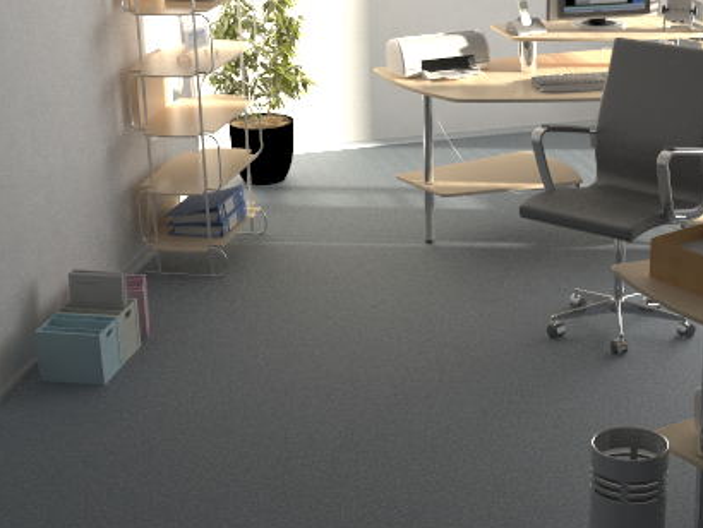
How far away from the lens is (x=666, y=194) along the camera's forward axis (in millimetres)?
5353

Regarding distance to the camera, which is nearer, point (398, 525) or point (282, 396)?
point (398, 525)

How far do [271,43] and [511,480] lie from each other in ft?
12.0

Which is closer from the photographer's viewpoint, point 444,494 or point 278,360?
point 444,494

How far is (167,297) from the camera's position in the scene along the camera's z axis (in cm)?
631

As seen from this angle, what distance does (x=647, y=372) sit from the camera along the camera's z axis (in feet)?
17.8

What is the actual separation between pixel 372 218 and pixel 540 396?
7.05 ft

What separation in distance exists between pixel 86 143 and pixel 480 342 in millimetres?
1762

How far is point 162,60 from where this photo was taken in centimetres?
649

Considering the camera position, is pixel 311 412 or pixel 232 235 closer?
pixel 311 412

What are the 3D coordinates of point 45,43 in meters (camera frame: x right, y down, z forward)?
(-1.13, -0.81, 5.70)

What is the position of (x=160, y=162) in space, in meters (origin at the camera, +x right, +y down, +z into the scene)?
(-0.86, -0.46, 6.91)

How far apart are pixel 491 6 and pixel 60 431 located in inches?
164

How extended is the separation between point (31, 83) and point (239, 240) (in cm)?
161

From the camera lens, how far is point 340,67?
8284mm

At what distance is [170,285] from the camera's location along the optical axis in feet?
21.2

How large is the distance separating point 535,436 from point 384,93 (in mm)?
3754

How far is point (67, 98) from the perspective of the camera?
591 centimetres

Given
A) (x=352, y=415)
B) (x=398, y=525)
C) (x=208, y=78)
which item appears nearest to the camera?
(x=398, y=525)

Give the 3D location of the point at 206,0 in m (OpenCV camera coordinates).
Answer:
(-0.60, -1.09, 6.39)

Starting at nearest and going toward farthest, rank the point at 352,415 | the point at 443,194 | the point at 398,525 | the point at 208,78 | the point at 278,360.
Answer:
the point at 398,525, the point at 352,415, the point at 278,360, the point at 443,194, the point at 208,78

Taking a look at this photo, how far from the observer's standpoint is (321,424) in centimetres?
512

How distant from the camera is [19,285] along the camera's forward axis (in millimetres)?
5574
